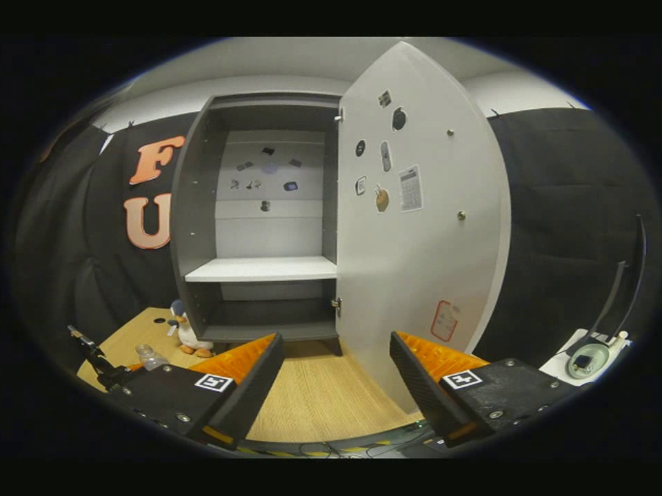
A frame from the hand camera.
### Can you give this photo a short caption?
Open gripper facing a grey and white cabinet

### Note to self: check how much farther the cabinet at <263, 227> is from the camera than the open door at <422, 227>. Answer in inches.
23.8

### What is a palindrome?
A palindrome is a word or phrase that reads the same forwards and backwards, such as "level".

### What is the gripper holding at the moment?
Nothing, its jaws are open

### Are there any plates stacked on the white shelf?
No, the shelf is empty

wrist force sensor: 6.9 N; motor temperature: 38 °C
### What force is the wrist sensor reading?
6.9 N

